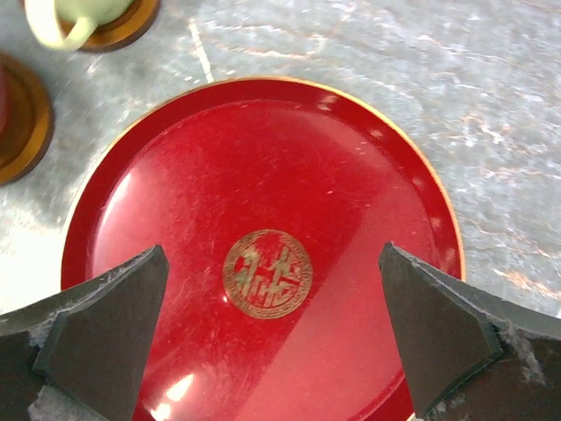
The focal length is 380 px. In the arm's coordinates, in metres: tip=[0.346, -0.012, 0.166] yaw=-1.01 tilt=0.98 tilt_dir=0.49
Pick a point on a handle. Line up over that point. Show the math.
Handle: pixel (42, 19)
Going straight down, the gripper lands at: (254, 249)
Offset right in the image ≈ -0.135 m
Offset up in the image ≈ 0.143 m
Image right, in the arm's axes = (cos(yaw), sin(yaw)) = (cos(-1.01), sin(-1.01)) = (0.532, -0.847)
Image up, in the arm's axes = (-sin(yaw), cos(yaw)) = (0.847, 0.532)
Move = offset right × image right + offset up × image up = -0.135 × (0.532, -0.847) + 0.143 × (0.847, 0.532) = (0.049, 0.190) m
Goal = tip + move = (0.346, -0.012) + (0.049, 0.190) = (0.395, 0.178) m
Distance to move = √(0.049² + 0.190²) = 0.196 m
Lined up already (within 0.02 m)? 0.196 ≥ 0.02, so no
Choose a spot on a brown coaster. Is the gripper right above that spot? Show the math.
Brown coaster: pixel (122, 31)
Going straight down, the gripper lands at: (254, 249)
Offset right in the image ≈ -0.105 m
Offset up in the image ≈ 0.170 m
Image right, in the arm's axes = (cos(yaw), sin(yaw)) = (cos(-1.01), sin(-1.01)) = (0.532, -0.847)
Image up, in the arm's axes = (-sin(yaw), cos(yaw)) = (0.847, 0.532)
Move = offset right × image right + offset up × image up = -0.105 × (0.532, -0.847) + 0.170 × (0.847, 0.532) = (0.088, 0.179) m
Goal = tip + move = (0.346, -0.012) + (0.088, 0.179) = (0.434, 0.167) m
Distance to move = √(0.088² + 0.179²) = 0.199 m
Lined up (within 0.02 m)? 0.199 ≥ 0.02, so no
